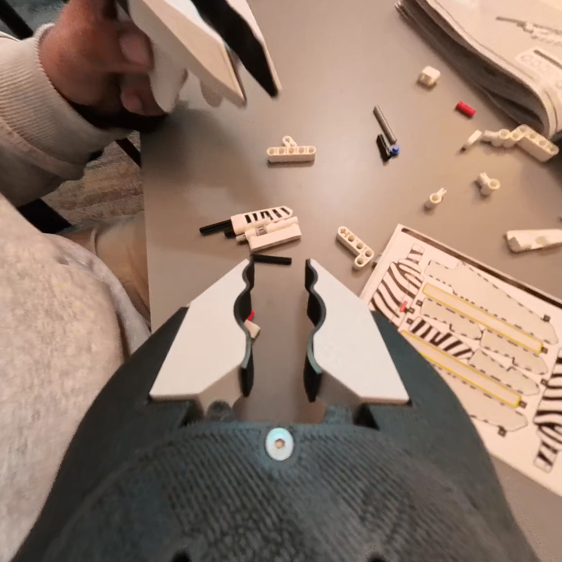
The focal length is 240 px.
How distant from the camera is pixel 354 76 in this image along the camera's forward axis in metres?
0.214

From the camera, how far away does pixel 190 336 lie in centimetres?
8.0

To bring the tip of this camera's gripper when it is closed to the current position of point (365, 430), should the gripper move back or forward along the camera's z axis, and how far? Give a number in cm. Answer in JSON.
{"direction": "back", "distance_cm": 10.0}

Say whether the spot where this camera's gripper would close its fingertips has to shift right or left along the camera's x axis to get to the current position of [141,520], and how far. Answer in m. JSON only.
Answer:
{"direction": "left", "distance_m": 0.024}

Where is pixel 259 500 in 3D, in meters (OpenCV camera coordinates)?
(-0.004, 0.039, 0.042)

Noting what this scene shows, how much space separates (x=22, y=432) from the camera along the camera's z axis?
0.120m

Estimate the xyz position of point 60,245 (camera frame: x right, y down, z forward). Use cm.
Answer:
(-18.8, -3.0, 20.1)

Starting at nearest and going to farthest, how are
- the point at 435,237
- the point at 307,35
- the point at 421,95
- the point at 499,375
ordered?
the point at 499,375 < the point at 435,237 < the point at 421,95 < the point at 307,35

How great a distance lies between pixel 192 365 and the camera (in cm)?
7.1

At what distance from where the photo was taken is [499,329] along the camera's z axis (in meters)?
0.149

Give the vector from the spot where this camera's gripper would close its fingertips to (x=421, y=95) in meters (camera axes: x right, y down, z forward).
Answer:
(0.121, -0.145, 0.050)

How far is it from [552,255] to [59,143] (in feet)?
1.242

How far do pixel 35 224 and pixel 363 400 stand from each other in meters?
0.509

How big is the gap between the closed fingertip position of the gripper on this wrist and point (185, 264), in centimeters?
8.0

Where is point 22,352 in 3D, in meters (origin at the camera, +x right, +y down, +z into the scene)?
(-0.146, 0.040, 0.133)

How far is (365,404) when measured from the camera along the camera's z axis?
0.062 metres

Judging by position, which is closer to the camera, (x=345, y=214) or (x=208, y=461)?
(x=208, y=461)

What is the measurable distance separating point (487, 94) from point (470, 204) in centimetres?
10.5

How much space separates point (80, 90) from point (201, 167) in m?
0.092

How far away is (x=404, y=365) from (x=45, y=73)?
0.917 feet

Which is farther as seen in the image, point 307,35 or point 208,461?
point 307,35

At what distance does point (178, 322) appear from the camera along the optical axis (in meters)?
0.086

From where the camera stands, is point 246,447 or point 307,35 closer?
point 246,447

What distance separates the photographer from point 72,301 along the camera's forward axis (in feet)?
0.546

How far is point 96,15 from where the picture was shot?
136mm

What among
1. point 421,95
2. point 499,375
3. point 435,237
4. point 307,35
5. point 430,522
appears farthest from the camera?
point 307,35

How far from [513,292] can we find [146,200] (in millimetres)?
282
